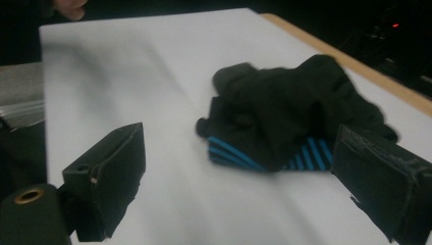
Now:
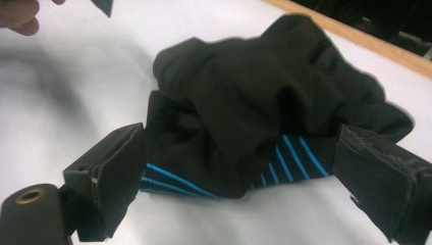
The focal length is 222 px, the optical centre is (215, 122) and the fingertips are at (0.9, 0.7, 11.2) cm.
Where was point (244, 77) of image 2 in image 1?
[286, 92]
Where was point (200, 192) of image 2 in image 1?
[251, 164]
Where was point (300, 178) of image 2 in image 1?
[317, 168]
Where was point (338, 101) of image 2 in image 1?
[349, 116]
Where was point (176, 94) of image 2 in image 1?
[240, 99]
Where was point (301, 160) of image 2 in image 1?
[320, 156]
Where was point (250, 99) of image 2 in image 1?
[291, 107]
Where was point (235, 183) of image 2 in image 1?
[277, 159]
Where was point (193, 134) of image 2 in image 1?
[247, 127]
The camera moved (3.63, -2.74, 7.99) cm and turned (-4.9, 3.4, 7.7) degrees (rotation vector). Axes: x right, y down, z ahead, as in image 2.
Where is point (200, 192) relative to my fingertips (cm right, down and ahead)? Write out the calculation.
Same point in image 1: (251, 164)
Lens distortion: small
Without the rotation = (251, 164) rotated by (4.9, -3.4, -7.7) degrees = (241, 140)
Shift in y = 140 - 192 = -52 px
Pixels from centre = 140 - 122 = 18 px
Depth = (focal length × move down - pixels from centre × move ahead) / shift = (222 × (-2.74) - 18 × 7.99) / (-52) = (-608.28 - 143.82) / (-52) = -752.1 / (-52) = 14.5 cm
Right of the camera = (x - centre x) × depth / focal length = (200 - 215) × 14.5 / 222 = -1.0 cm
Down from the camera = (y - centre y) × depth / focal length = (192 - 122) × 14.5 / 222 = 4.6 cm
Offset = (right, down, depth) - fingertips = (-1.0, 4.6, 14.5) - (0.9, 0.7, 11.2) = (-1.9, 3.9, 3.3) cm
Between the fingers? no
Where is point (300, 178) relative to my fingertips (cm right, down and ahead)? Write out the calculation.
Same point in image 1: (317, 168)
Lens distortion: small
Without the rotation = (317, 168) rotated by (4.9, -3.4, -7.7) degrees = (304, 135)
Shift in y = 135 - 178 = -43 px
Pixels from centre = 135 - 122 = 13 px
Depth = (focal length × move down - pixels from centre × move ahead) / shift = (222 × (-2.74) - 13 × 7.99) / (-43) = (-608.28 - 103.87) / (-43) = -712.15 / (-43) = 16.6 cm
Right of the camera = (x - centre x) × depth / focal length = (300 - 215) × 16.6 / 222 = 6.4 cm
Down from the camera = (y - centre y) × depth / focal length = (178 - 122) × 16.6 / 222 = 4.2 cm
Offset = (right, down, depth) - fingertips = (6.4, 4.2, 16.6) - (0.9, 0.7, 11.2) = (5.5, 3.5, 5.4) cm
Between the fingers? no
